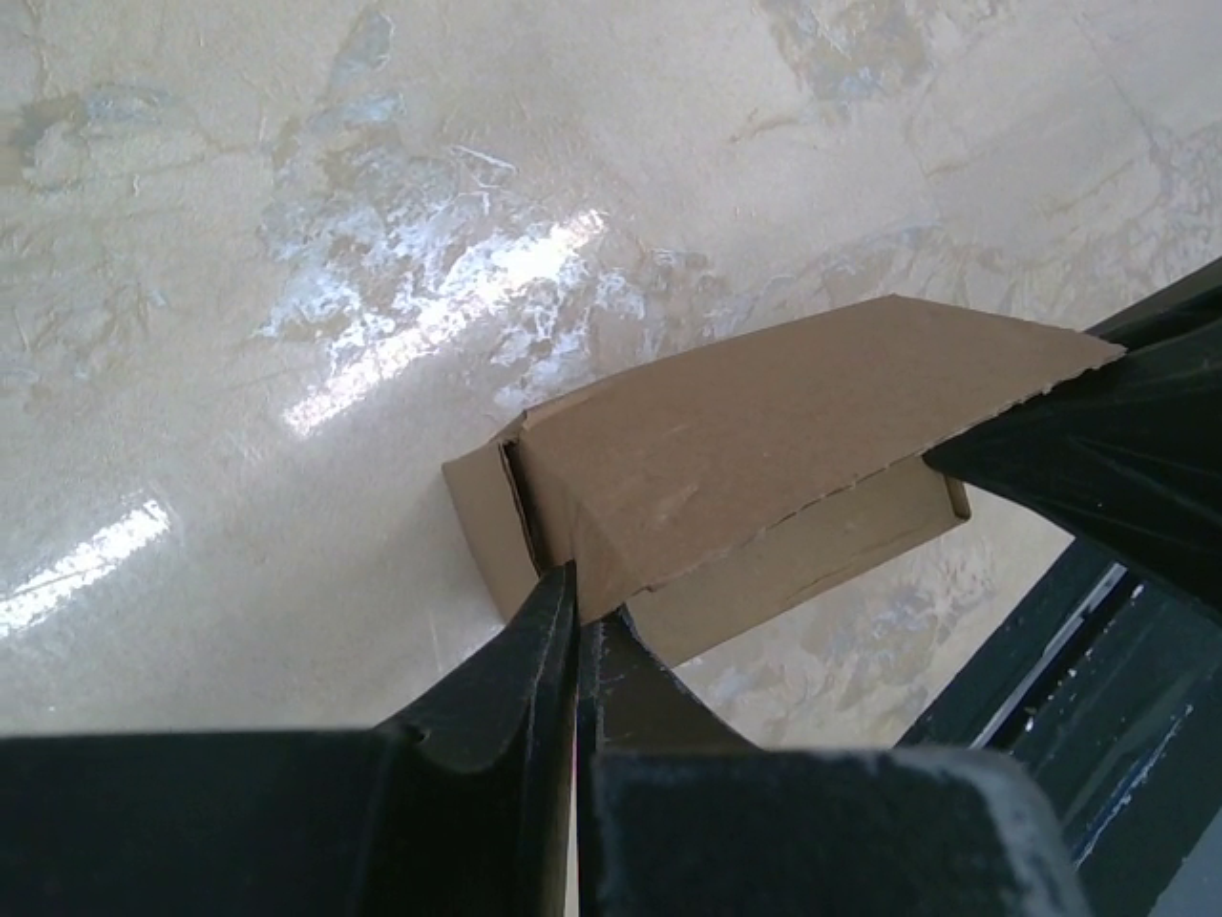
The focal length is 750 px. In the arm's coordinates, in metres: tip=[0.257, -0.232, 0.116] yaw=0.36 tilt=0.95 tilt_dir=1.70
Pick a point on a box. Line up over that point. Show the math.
Box: pixel (718, 482)
Where the gripper would land: (499, 559)
Offset right in the picture: about 0.014 m
Offset up in the picture: about 0.020 m
Picture right, in the arm's axes = (cos(yaw), sin(yaw)) = (cos(0.36), sin(0.36)) = (0.936, 0.352)
Picture up, in the arm's axes = (-sin(yaw), cos(yaw)) = (-0.352, 0.936)
Move = offset right * picture right + offset up * picture up = 0.014 * (0.936, 0.352) + 0.020 * (-0.352, 0.936) = (0.006, 0.024) m
Target = tip + move = (0.257, -0.232) + (0.006, 0.024) = (0.263, -0.208) m
Distance to move = sqrt(0.006^2 + 0.024^2) = 0.025 m
Already lined up (within 0.02 m)? 0.025 >= 0.02, so no
